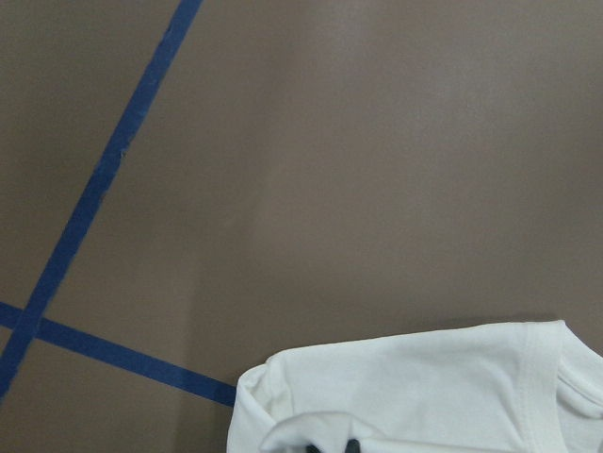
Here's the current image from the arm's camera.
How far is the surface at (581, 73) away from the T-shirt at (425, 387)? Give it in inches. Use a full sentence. The 3D distance between the surface at (581, 73) and the T-shirt at (425, 387) comes to 9.1 in.
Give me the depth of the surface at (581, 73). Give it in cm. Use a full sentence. From where the picture was taken, the surface at (581, 73) is about 29.2 cm away.
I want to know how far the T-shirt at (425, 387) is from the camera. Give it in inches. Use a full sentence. In camera coordinates, the T-shirt at (425, 387) has a depth of 9.6 in.
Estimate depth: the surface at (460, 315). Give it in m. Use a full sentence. Seen from the camera, the surface at (460, 315) lies at a depth of 0.255 m.
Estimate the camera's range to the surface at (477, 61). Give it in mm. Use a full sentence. From the viewpoint of this photo, the surface at (477, 61) is 273 mm away.
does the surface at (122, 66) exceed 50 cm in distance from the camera No
